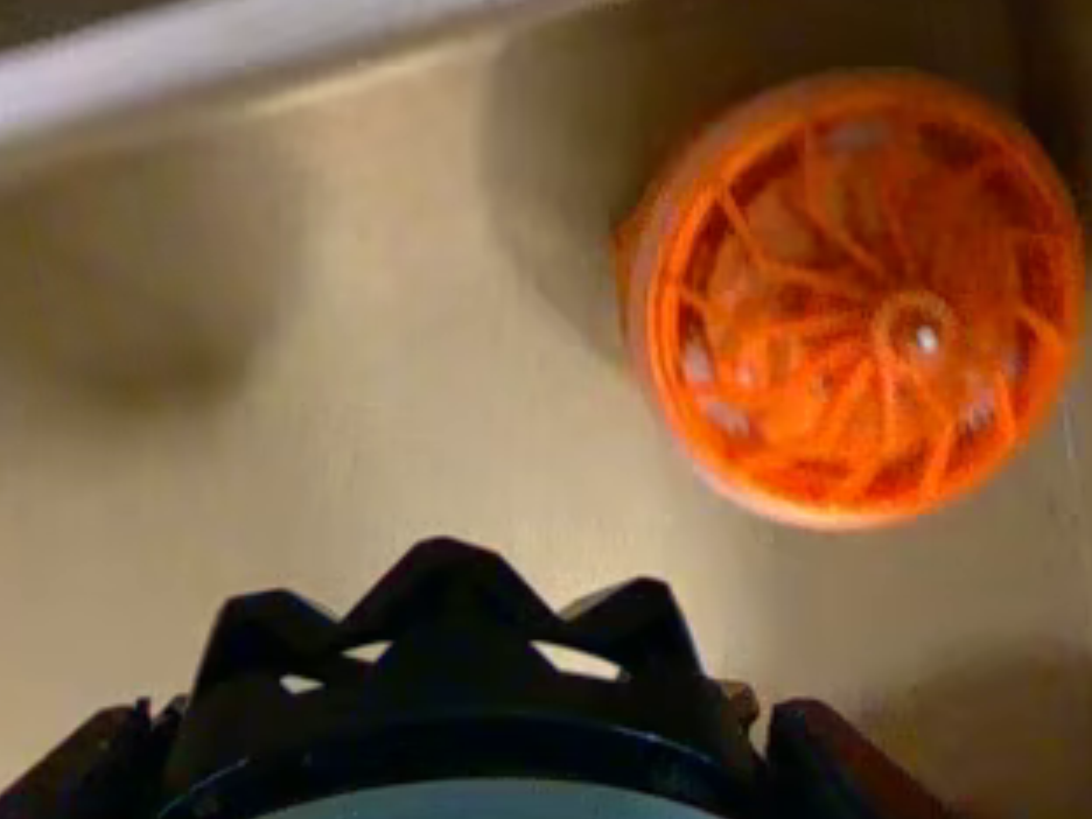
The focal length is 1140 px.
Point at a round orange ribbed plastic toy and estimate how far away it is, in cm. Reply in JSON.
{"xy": [855, 236], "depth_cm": 12.4}
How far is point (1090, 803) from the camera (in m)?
0.17
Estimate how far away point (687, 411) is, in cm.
12.7
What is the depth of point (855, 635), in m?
0.17
